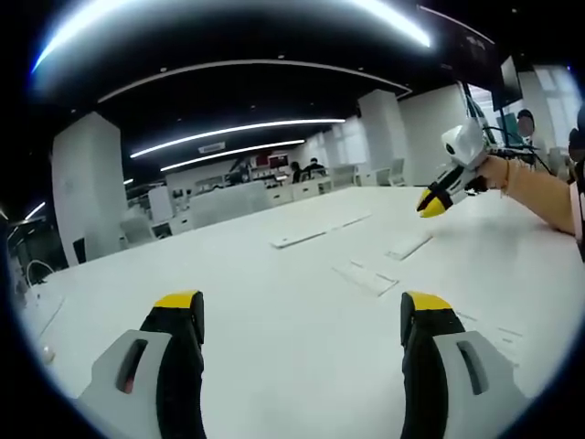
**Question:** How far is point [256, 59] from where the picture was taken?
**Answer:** 2.022 m

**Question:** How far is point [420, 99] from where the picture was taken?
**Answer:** 3.409 m

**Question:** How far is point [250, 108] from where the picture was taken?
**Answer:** 3.611 m

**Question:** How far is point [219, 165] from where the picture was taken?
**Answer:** 4.656 m

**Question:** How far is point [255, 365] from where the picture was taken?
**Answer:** 0.129 m

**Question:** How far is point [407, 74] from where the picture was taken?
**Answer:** 2.681 m

